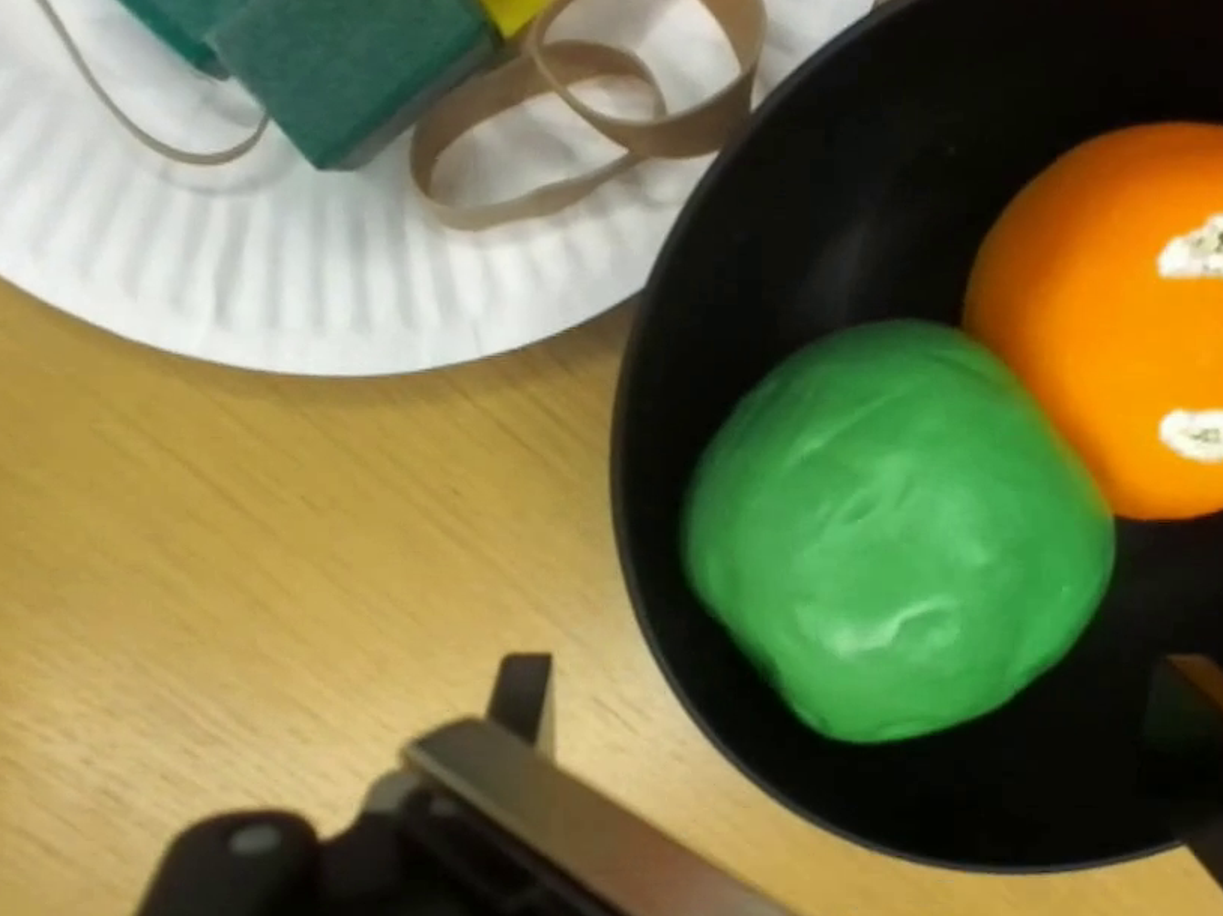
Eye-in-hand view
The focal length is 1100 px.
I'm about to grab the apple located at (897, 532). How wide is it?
About 67 millimeters.
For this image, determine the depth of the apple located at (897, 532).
About 186 millimeters.
